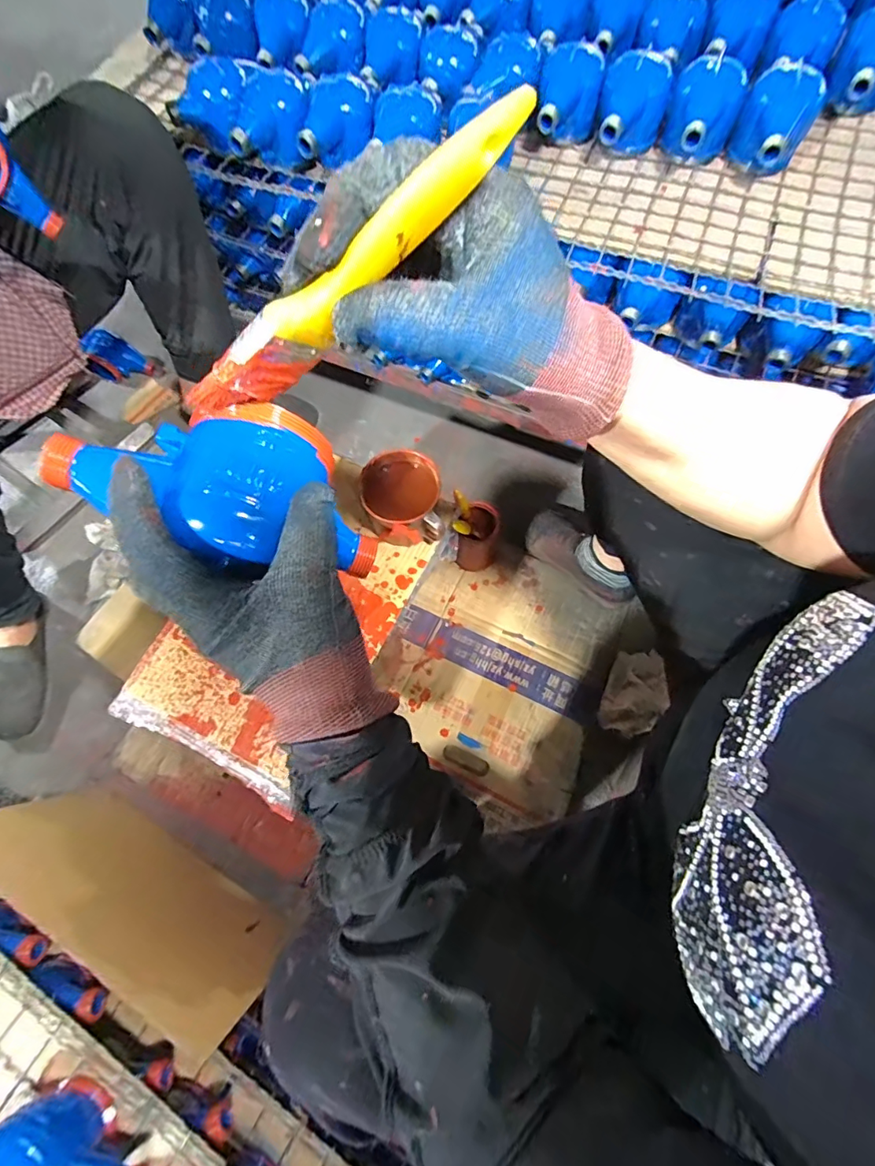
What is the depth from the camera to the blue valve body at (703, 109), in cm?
61.6
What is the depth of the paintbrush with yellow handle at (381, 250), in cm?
19.6
